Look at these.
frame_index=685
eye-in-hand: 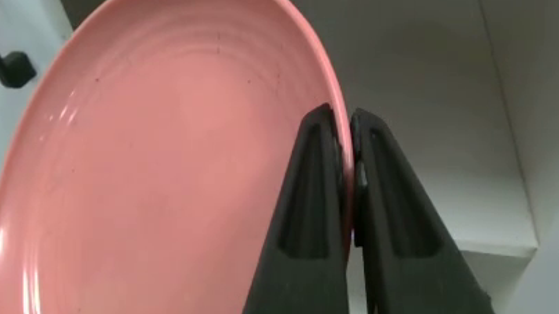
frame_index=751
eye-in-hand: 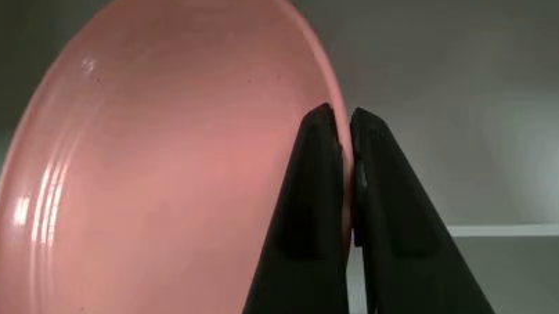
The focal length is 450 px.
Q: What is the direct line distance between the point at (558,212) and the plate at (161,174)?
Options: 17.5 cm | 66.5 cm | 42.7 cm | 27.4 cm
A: 17.5 cm
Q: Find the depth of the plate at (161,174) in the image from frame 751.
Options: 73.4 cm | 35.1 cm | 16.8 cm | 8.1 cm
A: 16.8 cm
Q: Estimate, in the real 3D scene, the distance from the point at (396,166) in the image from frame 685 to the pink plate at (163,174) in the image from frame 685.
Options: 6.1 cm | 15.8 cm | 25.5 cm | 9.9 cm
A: 9.9 cm
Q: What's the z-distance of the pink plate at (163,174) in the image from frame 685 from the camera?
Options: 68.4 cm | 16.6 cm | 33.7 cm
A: 16.6 cm
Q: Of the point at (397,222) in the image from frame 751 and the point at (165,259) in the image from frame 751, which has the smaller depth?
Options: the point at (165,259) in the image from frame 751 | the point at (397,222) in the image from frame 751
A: the point at (397,222) in the image from frame 751
